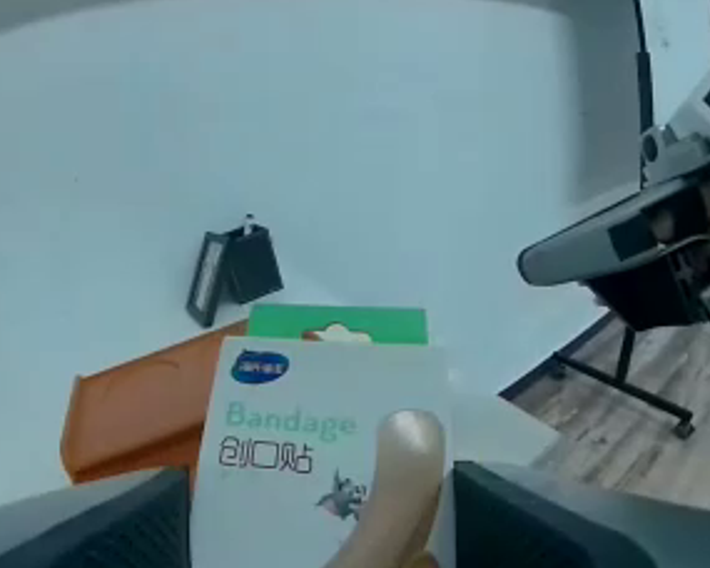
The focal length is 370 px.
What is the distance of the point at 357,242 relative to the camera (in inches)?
33.56

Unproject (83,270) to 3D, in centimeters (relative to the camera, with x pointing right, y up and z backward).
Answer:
(-48.0, 2.6, -57.0)

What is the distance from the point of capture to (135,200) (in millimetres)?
594

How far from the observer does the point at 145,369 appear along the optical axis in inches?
14.01

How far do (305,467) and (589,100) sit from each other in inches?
64.16

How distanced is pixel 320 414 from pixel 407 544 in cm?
3.9

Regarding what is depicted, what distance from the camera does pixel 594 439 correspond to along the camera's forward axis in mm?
1189

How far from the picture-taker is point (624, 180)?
1494 mm

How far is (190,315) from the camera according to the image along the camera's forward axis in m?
0.642

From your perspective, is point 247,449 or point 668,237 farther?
point 668,237

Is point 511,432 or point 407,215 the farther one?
point 407,215

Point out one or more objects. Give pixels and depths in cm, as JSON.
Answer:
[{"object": "small package", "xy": [322, 511], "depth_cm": 8.2}]

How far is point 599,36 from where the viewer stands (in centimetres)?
120.7

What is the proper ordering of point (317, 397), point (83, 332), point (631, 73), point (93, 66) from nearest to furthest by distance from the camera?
point (317, 397) < point (93, 66) < point (83, 332) < point (631, 73)

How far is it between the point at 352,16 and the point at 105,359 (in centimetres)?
87.2

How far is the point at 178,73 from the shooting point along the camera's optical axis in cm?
57.7

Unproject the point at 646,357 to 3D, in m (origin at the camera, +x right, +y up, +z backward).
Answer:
(1.269, -0.311, -1.418)

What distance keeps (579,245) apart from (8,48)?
81.5cm
